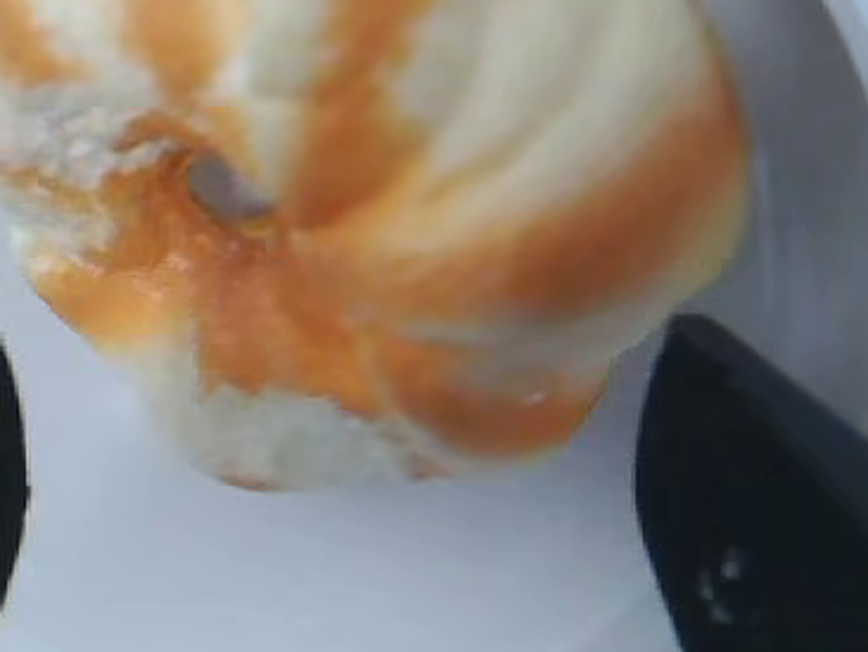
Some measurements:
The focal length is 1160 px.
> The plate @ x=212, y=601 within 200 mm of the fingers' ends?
Yes
